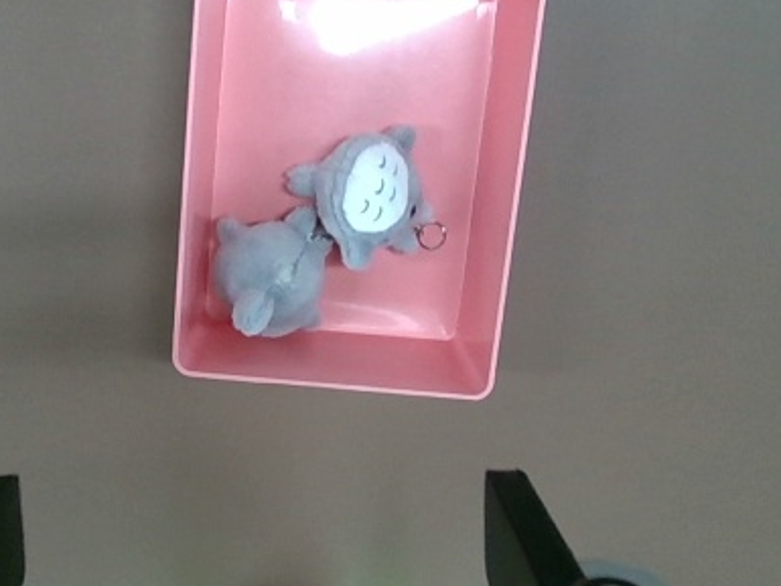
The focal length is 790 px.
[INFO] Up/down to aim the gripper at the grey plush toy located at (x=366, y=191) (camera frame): up
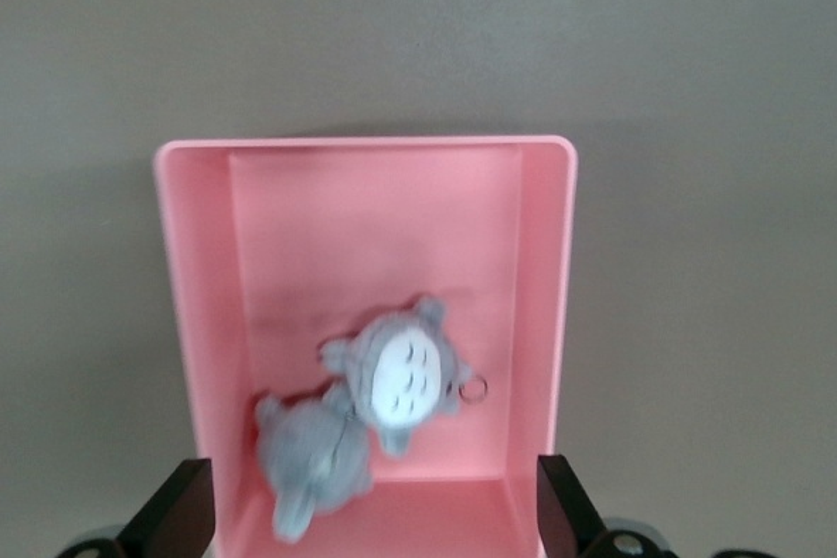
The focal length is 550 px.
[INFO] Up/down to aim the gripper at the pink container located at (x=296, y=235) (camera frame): up
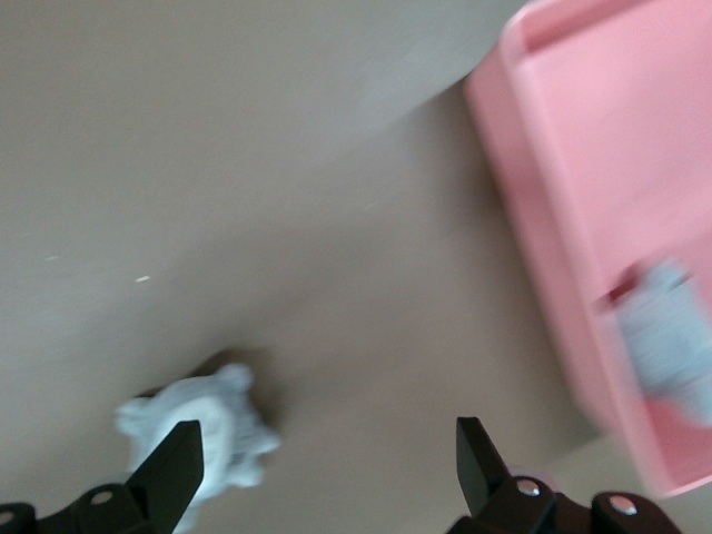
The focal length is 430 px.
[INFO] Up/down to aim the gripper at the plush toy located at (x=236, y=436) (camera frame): down
